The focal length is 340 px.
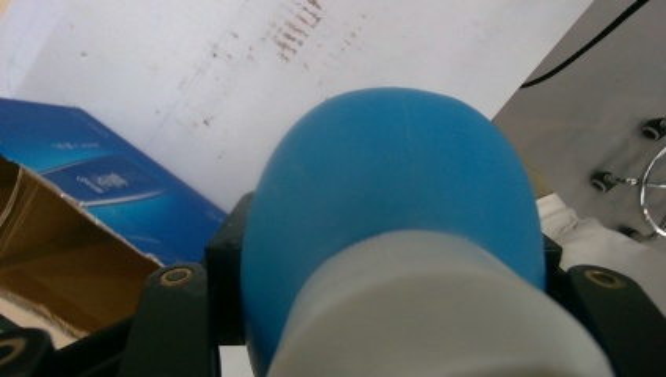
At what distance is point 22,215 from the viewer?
0.874ft

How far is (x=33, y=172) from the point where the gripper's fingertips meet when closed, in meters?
0.264

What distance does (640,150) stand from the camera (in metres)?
1.048

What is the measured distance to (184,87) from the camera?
15.58 inches

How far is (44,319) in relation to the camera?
0.880ft

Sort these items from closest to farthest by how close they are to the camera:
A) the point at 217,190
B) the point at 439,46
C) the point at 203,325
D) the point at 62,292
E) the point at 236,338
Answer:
the point at 203,325 < the point at 236,338 < the point at 62,292 < the point at 439,46 < the point at 217,190

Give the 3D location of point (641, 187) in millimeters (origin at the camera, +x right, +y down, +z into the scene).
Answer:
(953, -6, 1045)

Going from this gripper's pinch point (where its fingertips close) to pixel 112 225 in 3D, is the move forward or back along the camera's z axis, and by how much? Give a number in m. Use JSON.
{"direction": "forward", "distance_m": 0.143}

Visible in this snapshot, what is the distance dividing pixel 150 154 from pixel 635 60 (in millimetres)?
1304

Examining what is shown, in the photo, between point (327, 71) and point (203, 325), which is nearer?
point (203, 325)

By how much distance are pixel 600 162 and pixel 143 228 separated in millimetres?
1260

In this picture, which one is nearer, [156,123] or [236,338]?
[236,338]

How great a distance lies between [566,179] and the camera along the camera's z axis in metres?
1.057

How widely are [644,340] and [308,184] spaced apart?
0.072m

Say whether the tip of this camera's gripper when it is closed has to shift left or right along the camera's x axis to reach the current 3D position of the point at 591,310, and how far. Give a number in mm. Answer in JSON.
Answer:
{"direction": "right", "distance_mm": 44}

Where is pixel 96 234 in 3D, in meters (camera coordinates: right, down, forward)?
(-0.267, 0.051, 0.382)

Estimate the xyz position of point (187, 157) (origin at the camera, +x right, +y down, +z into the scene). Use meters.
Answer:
(-0.175, -0.038, 0.409)

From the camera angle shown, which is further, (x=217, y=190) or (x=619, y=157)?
(x=619, y=157)

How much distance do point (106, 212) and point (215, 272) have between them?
22.6 centimetres

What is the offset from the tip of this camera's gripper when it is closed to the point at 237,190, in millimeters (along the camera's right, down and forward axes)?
(-125, -6, 301)

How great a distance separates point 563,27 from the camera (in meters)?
0.385

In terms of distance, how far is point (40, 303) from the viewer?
0.275m

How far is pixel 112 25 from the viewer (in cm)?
38.4

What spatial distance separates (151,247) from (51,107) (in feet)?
0.721

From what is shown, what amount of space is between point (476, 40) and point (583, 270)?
0.372 meters

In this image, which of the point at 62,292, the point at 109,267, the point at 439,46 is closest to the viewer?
the point at 62,292

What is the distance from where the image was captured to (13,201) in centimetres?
24.8
